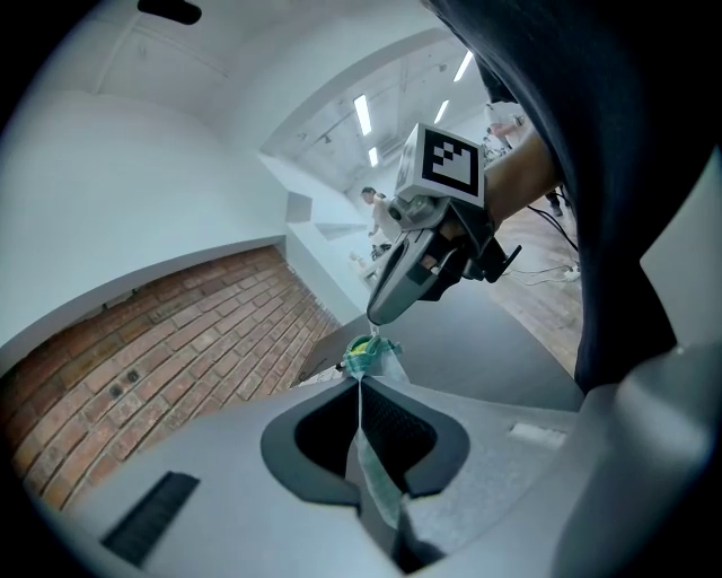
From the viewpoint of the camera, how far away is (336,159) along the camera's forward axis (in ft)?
10.751

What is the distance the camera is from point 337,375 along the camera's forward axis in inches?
20.16

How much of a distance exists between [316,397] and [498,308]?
419 millimetres

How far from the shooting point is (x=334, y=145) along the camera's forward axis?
2.745 m

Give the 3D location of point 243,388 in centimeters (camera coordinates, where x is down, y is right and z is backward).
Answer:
(36.7, -43.5, -50.8)

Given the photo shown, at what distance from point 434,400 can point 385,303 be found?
0.104 m

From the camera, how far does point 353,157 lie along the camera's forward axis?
359.1 cm

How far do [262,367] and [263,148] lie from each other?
60.91 inches

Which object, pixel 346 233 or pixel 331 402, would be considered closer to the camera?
pixel 331 402

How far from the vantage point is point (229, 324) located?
607mm

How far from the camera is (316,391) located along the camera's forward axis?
3.38 inches

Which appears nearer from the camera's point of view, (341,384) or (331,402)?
(331,402)

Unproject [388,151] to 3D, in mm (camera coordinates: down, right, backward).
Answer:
(-4002, 822, -4072)

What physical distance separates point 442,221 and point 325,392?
0.507 ft

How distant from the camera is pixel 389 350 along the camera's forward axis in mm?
132

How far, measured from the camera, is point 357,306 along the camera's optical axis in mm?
1257

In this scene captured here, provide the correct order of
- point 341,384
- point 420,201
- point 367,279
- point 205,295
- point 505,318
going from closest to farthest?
point 341,384 → point 420,201 → point 505,318 → point 205,295 → point 367,279

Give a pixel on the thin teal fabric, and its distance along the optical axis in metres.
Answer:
(364, 355), 0.121 metres
